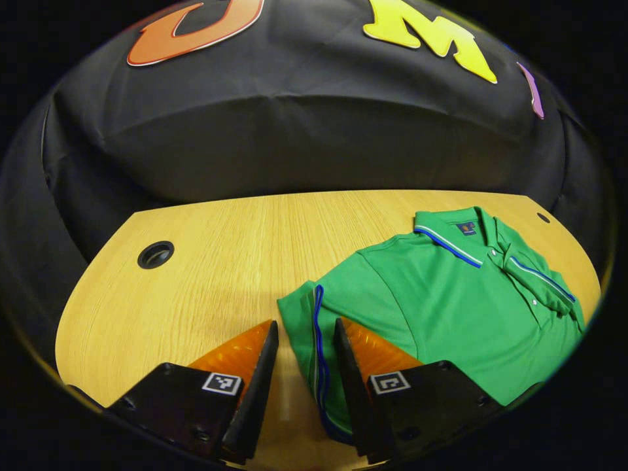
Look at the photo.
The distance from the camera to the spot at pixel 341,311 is 151 millimetres.
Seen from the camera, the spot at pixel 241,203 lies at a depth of 296 millimetres.
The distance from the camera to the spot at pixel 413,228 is 236 millimetres.
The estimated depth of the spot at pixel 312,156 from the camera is 299 millimetres.
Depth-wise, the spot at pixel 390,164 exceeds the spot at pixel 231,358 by 239 millimetres.
